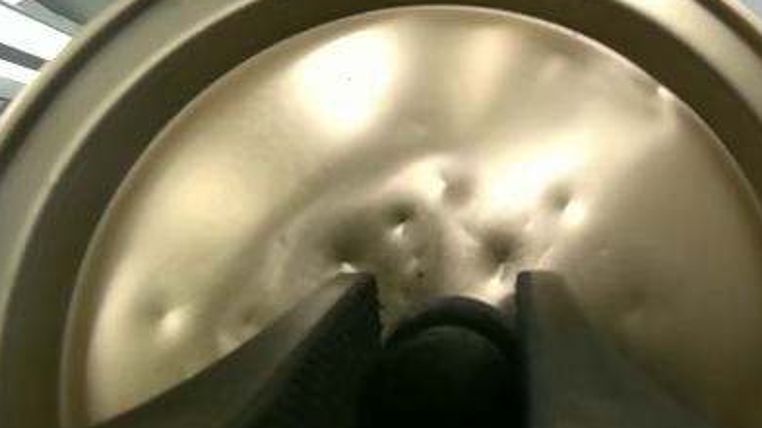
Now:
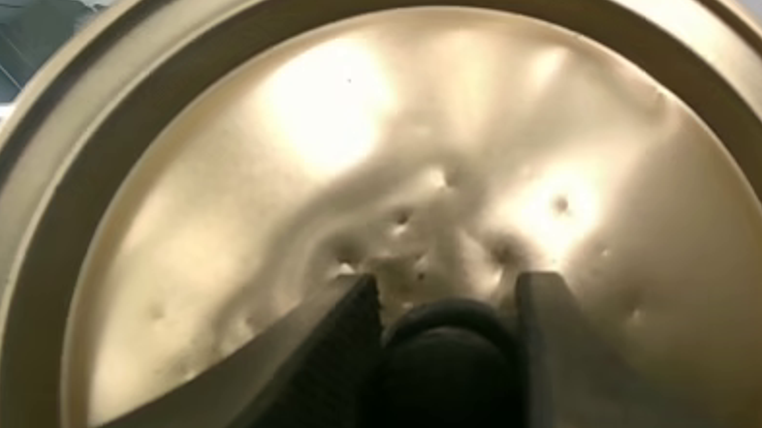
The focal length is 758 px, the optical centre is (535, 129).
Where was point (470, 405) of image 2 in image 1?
moved
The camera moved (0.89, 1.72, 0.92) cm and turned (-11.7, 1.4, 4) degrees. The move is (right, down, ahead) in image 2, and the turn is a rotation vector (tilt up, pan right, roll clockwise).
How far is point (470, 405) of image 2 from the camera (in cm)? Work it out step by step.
Same point in image 1: it moved, so can't triangulate
Depth by eye ≈ 11.8 cm
